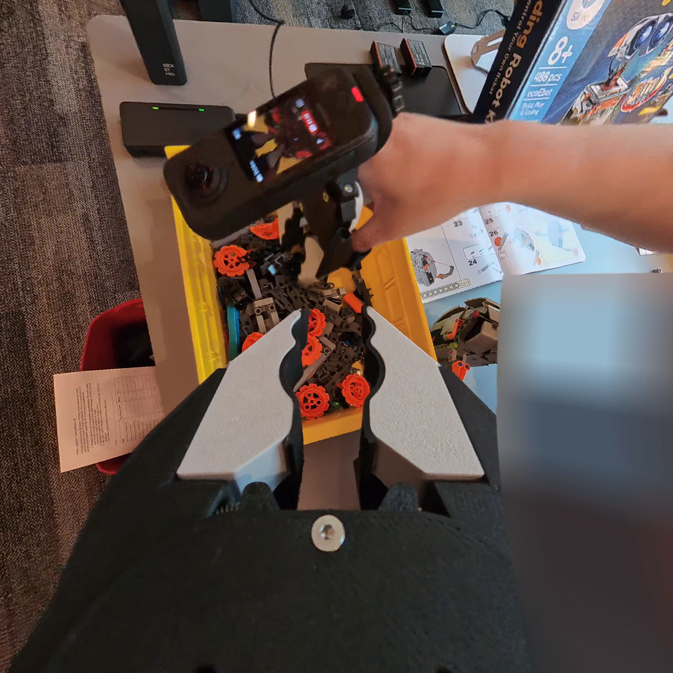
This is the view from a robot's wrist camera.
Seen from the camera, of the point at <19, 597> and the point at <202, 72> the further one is the point at <19, 597>.
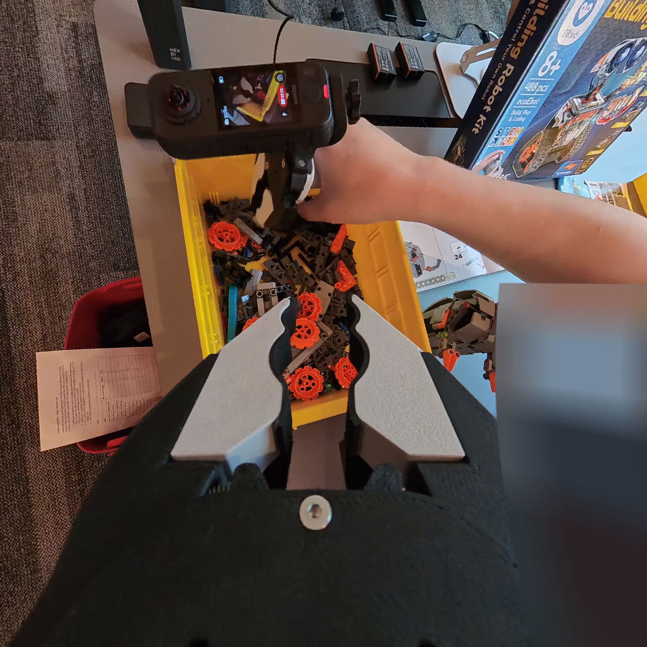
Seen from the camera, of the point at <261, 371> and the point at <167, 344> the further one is the point at <167, 344>.
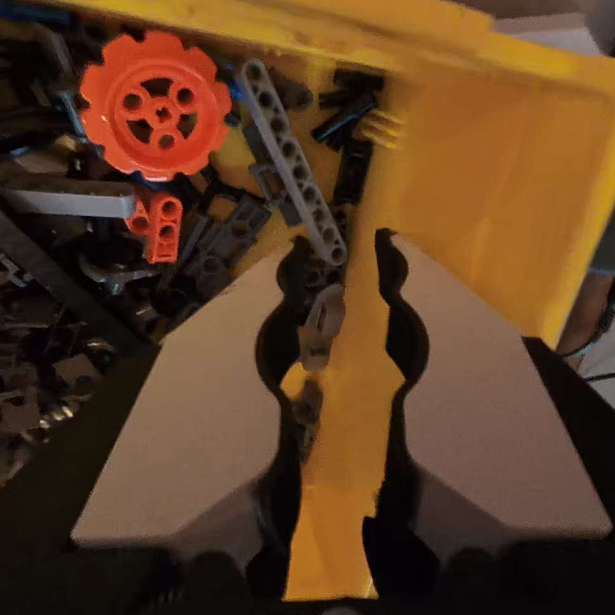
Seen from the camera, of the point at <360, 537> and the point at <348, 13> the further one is the point at <360, 537>.
